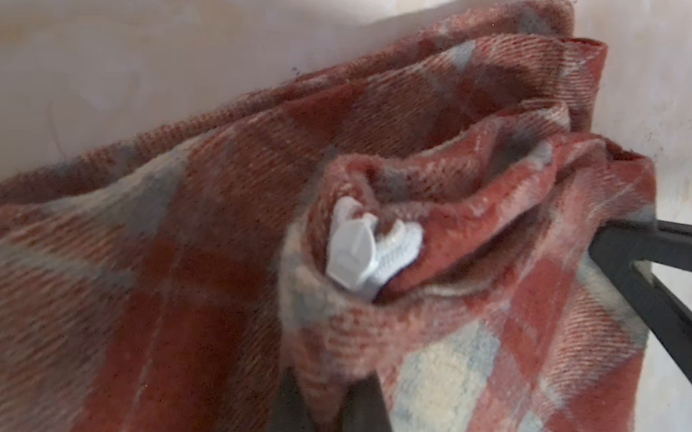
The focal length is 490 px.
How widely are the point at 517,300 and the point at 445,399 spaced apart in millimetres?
42

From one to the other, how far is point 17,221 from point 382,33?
0.436ft

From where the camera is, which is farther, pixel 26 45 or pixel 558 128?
pixel 558 128

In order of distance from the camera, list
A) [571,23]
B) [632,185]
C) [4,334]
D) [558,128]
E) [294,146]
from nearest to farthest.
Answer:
1. [4,334]
2. [294,146]
3. [558,128]
4. [632,185]
5. [571,23]

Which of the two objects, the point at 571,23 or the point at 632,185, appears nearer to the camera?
the point at 632,185

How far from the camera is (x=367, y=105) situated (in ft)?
0.553

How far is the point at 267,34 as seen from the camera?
0.500 feet

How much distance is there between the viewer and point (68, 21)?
0.117m

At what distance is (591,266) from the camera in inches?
8.43

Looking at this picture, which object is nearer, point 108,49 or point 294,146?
point 108,49

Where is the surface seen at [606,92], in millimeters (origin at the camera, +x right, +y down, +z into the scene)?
(157, -71, 298)

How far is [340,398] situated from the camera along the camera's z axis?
0.087 m

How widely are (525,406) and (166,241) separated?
0.148 m

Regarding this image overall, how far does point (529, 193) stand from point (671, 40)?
0.286m

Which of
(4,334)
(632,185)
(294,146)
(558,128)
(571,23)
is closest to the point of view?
(4,334)

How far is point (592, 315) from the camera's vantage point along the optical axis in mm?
219

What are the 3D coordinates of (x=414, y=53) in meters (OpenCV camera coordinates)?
(0.027, -0.060, 0.187)

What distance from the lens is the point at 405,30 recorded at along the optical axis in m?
0.189

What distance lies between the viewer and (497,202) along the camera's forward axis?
0.142 metres

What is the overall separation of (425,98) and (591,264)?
9.7 cm

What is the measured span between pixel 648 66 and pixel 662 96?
0.098 ft

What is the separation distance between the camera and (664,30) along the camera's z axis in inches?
13.35

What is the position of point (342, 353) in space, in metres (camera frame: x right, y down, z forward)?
(-0.001, 0.021, 0.089)
